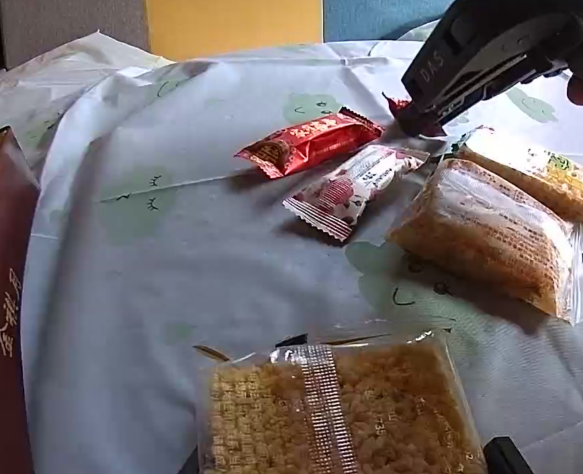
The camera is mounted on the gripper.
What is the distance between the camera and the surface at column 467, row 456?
about 3 inches
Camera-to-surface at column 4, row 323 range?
about 5 inches
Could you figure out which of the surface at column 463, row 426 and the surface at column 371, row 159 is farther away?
the surface at column 371, row 159
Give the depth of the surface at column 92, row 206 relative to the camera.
about 8 inches
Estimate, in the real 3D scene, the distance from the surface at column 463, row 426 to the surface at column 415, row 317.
about 2 inches
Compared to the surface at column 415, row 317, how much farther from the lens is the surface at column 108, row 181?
about 3 inches
